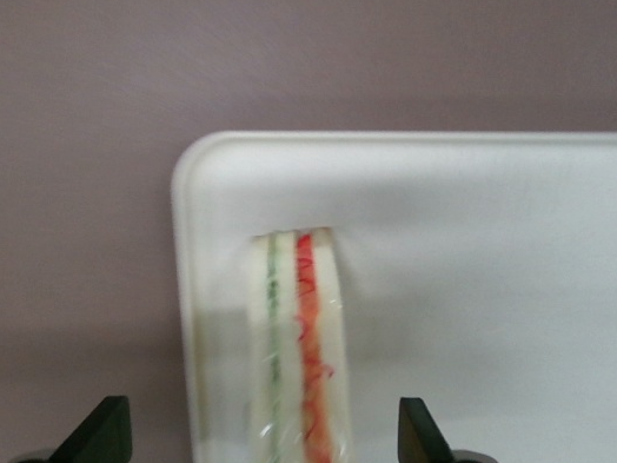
Relative to the camera, the sandwich near (302, 370) sits at a depth of twenty-three centimetres.
Pixel (209, 131) has a depth from the camera of twenty-seven centimetres.
The real-world distance between the sandwich near (302, 370) and pixel (442, 32) is approximately twenty centimetres.
The depth of pixel (443, 28) is twenty-six centimetres.
The z-distance from the camera to pixel (423, 331) is thirty centimetres.
